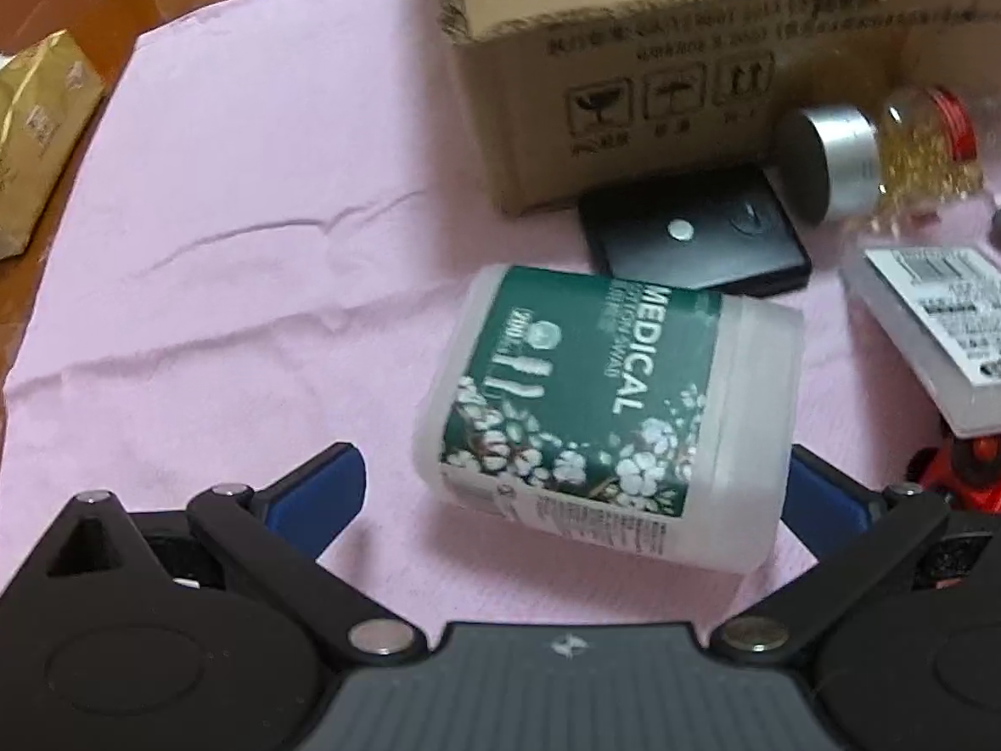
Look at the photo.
Query: How wide do my fingers need to spread to hold the medical cotton swab tub?
Result: 8.0 centimeters
Query: How much distance lies between the medical cotton swab tub at (610,418) and the cardboard box at (746,87), point to point?
Result: 12.0 centimeters
Query: Between the medical cotton swab tub and the cardboard box, what's closest to the camera?
Result: the medical cotton swab tub
